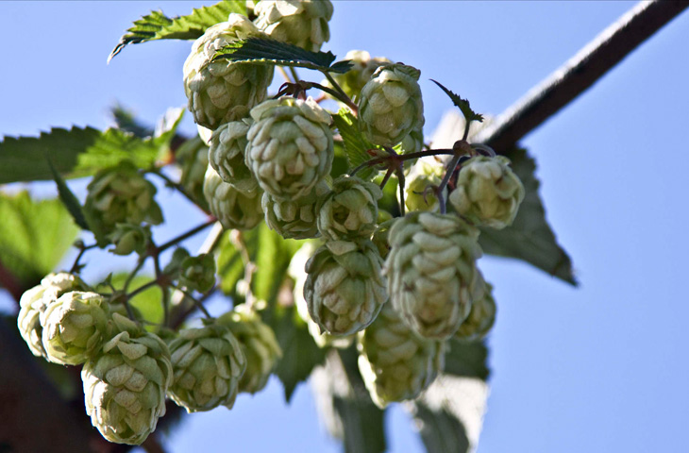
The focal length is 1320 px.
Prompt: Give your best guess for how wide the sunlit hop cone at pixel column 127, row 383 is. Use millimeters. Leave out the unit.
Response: 24

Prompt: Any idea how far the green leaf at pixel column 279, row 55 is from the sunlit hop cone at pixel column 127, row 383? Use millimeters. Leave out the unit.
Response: 101

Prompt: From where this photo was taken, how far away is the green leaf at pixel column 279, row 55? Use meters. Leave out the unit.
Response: 0.361

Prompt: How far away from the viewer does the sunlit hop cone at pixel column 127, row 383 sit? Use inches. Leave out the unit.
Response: 14.5

